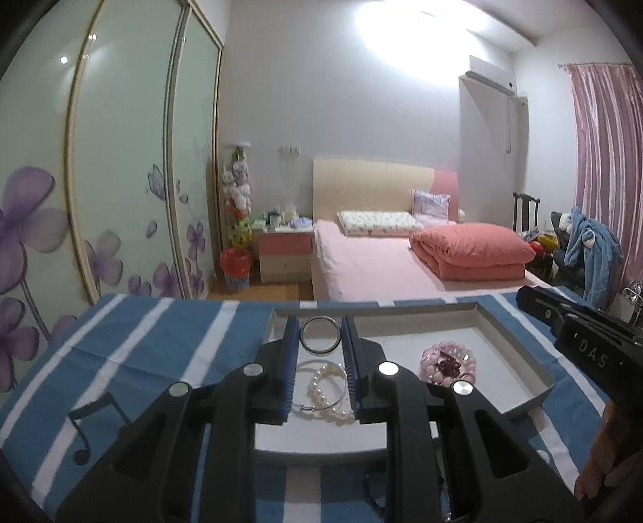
What's the z-distance of the shallow white tray at (497, 365) from the camera in metres? Digits only. Answer: 0.25
What's the z-distance of the pink bed at (382, 266) from the camera in metres? Digits only. Answer: 1.35
What's the z-distance of the point at (334, 202) from the camera in metres? Digits only. Answer: 2.16
What's the z-distance of the point at (254, 200) from the camera in metres? Digits only. Answer: 2.15
What's the z-distance of the wardrobe at (121, 181) from the camera in metres? Digits only. Answer: 0.78
What's the z-distance of the point at (227, 363) from the camera in metres? Digits only. Answer: 0.27
For my depth test, please say which of the point at (450, 345) and the point at (396, 162) is the farther object. Answer: point at (396, 162)
